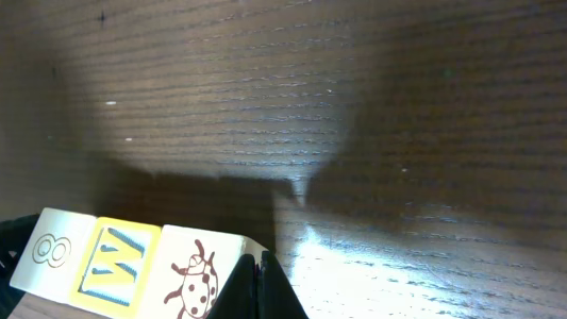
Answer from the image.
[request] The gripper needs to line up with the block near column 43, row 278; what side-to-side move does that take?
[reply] 7cm left
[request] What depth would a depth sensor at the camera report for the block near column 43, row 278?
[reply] 12cm
